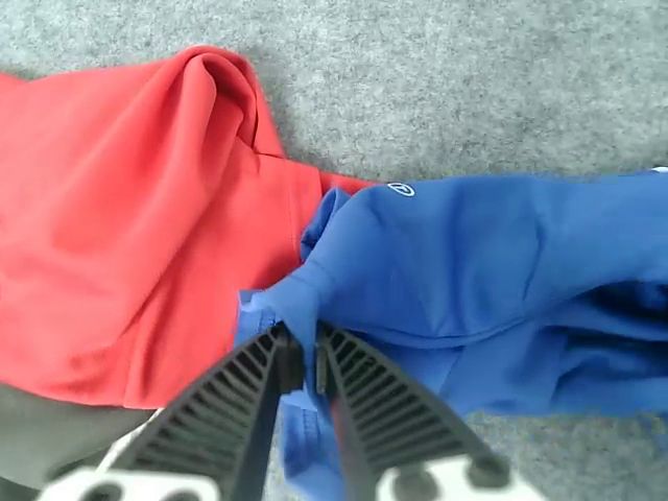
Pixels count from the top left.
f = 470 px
[request] Which is nearest the camera out of the rumpled red shirt seen at (116,231) and the spot at pixel (600,22)?
[reply] The rumpled red shirt seen at (116,231).
[request] Figure out whether the spot at pixel (283,68) or the spot at pixel (127,278) is nearer the camera.
[reply] The spot at pixel (127,278).
[request] what depth is the spot at pixel (381,151) at
I need it in meters.
[reply] 0.25 metres.
[request] Need depth of the spot at pixel (629,37) from the camera. I need it in meters.
[reply] 0.24 metres.
[request] What's the camera depth reading for the spot at pixel (310,96)? I need it in meters.
[reply] 0.26 metres.
[request] What's the distance from my viewpoint to the spot at pixel (256,65)? I need it in meters.
[reply] 0.27 metres.
[request] what's the real distance the spot at pixel (127,278) to the rumpled red shirt seen at (116,231)
I need it in meters.
[reply] 0.02 metres.
[request] distance from the spot at pixel (629,37) to the spot at pixel (256,65)? I need it in meters.
[reply] 0.19 metres.
